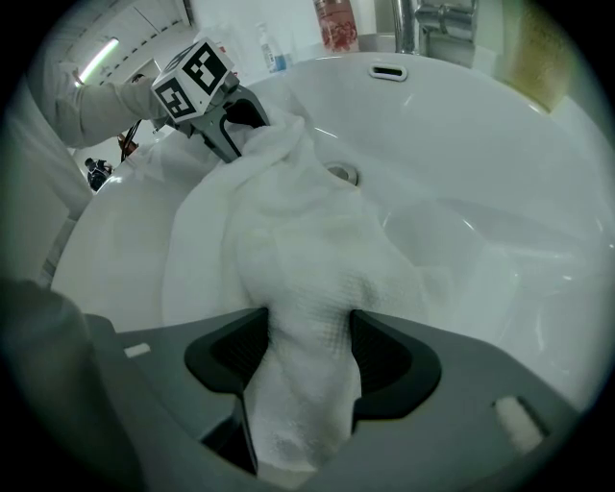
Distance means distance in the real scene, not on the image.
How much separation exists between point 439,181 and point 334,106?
0.658ft

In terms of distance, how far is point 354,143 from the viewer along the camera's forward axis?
0.648 feet

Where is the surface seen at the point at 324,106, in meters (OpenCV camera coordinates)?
(0.026, -0.236, 0.204)

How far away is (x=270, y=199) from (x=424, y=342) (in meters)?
0.14

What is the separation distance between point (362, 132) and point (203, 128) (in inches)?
8.85

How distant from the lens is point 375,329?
2.61 inches

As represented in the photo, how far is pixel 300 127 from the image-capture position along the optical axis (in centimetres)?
21.2

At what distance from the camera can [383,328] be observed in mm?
63

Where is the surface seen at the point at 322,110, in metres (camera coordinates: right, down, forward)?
(0.023, -0.232, 0.212)

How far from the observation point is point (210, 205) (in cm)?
12.1

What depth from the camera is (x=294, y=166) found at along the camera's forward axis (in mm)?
144

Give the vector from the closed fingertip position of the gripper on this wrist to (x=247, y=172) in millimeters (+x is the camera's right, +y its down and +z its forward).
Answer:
(-55, -119, 25)

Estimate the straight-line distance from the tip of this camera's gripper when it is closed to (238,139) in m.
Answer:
0.26

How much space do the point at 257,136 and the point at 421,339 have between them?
0.28 meters

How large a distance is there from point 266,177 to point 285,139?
110 millimetres

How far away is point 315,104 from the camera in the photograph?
0.21 metres

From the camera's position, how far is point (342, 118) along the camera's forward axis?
19.5 cm

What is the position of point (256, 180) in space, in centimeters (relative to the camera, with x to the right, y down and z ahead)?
(-5.3, -5.7, 13.2)

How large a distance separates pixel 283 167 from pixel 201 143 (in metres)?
0.27

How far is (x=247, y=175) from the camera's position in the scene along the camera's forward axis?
13.1 cm

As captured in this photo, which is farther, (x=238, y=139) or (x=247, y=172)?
(x=238, y=139)
